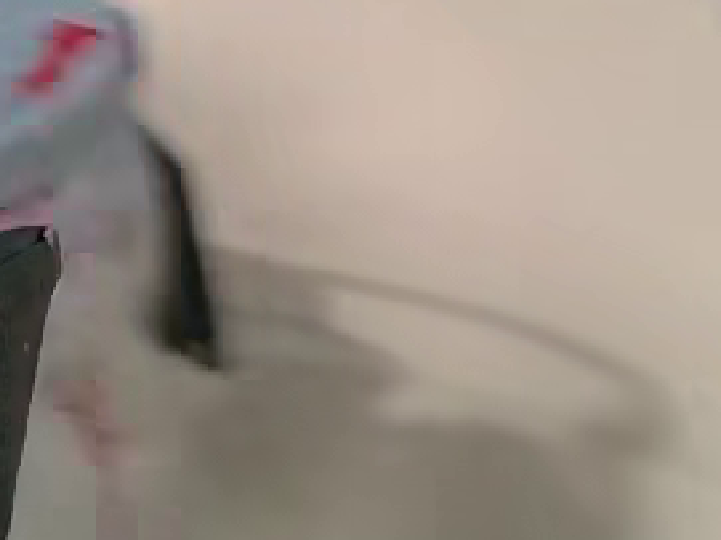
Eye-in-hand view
how far the spot at column 416, row 309 from the spot at column 432, row 325
(in cm)
Answer:
~0.9 cm.
The spot at column 408, row 376 is how far from the camera, in cm?
Answer:
~33.2 cm.
Which one's nearer, the spot at column 33, row 347 or the spot at column 432, row 325?
Answer:
The spot at column 33, row 347.
